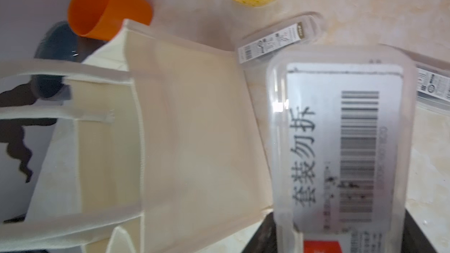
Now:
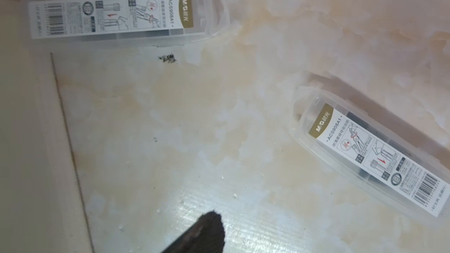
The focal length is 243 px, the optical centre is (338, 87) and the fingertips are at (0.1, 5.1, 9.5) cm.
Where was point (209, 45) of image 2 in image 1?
[312, 47]
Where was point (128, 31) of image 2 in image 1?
[276, 48]
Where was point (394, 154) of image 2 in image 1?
[426, 73]
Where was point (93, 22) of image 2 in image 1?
[262, 49]
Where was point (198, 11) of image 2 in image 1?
[306, 30]
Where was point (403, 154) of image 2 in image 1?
[432, 72]
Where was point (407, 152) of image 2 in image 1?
[435, 71]
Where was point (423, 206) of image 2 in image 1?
out of view
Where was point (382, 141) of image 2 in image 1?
[417, 68]
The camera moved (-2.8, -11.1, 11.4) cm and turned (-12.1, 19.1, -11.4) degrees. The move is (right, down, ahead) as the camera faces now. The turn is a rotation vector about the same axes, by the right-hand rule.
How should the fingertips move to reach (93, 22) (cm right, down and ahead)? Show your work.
In image 1: (262, 49)
Lens distortion: small
Corrected for the turn = (262, 49) rotated by (12.1, -19.1, 11.4) degrees = (167, -47)
Parallax in x = 167 - 93 = 74 px
Pixels from centre = 167 - 338 = -171 px
Depth = (focal length * move right - pixels from centre * move ahead) / parallax = (243 * (-2.8) - (-171) * 11.4) / 74 = (-680.4 - (-1949.4)) / 74 = 1269 / 74 = 17.1 cm
Right of the camera ≈ -17.3 cm
Down from the camera ≈ -4.3 cm
From the fingertips = (right, down, depth) - fingertips = (-17.3, -4.3, 17.1) - (0.1, 5.1, 9.5) = (-17.4, -9.4, 7.6) cm
Between the fingers? no
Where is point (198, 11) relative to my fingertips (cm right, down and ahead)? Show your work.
In image 1: (306, 30)
Lens distortion: small
Corrected for the turn = (306, 30) rotated by (12.1, -19.1, 11.4) degrees = (231, -53)
Parallax in y = -53 - 11 = -64 px
Pixels from centre = -53 - 87 = -140 px
Depth = (focal length * move down - pixels from centre * move ahead) / parallax = (243 * (-11.1) - (-140) * 11.4) / (-64) = (-2697.3 - (-1596)) / (-64) = -1101.3 / (-64) = 17.2 cm
Right of the camera ≈ -9.8 cm
Down from the camera ≈ -5.0 cm
From the fingertips = (right, down, depth) - fingertips = (-9.8, -5.0, 17.2) - (0.1, 5.1, 9.5) = (-9.9, -10.1, 7.7) cm
Between the fingers? no
